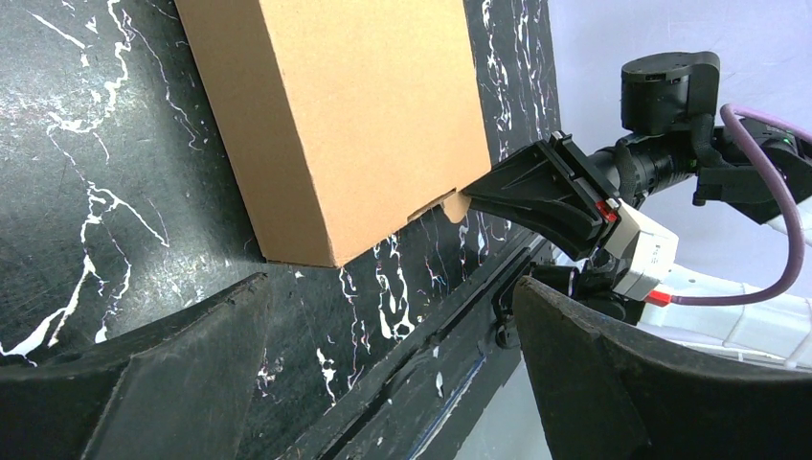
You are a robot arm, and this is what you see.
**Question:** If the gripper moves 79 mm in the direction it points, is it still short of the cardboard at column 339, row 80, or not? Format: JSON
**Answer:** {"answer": true}

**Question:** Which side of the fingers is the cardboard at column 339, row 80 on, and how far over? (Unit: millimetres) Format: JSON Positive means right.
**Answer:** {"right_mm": -27}

